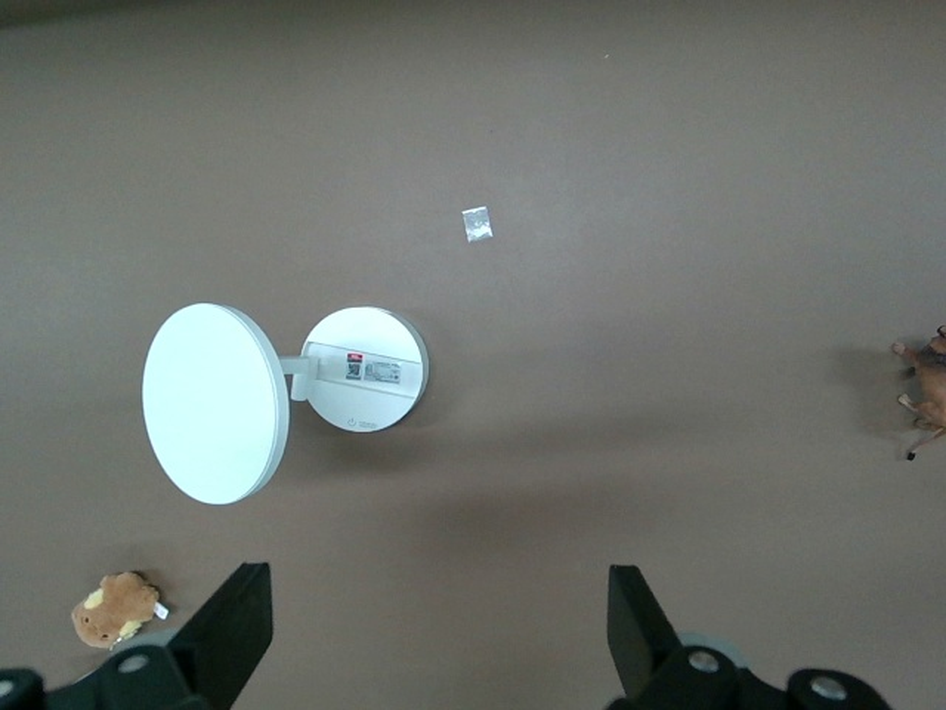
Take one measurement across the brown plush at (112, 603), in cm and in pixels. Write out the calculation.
Real span ≈ 6.2 cm
Edge pixels: (100, 582), (131, 634)
Apparent span = √((131 - 100)² + (634 - 582)²) = 61 px
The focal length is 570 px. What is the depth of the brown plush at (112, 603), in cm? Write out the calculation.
Distance = focal length × real span / apparent span = 570 × 6.2 / 61 = 57.9 cm
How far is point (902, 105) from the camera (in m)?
0.511
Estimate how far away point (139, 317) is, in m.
0.580
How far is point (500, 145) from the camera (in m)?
0.539
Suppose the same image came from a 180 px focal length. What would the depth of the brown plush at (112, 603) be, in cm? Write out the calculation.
Distance = focal length × real span / apparent span = 180 × 6.2 / 61 = 18.3 cm
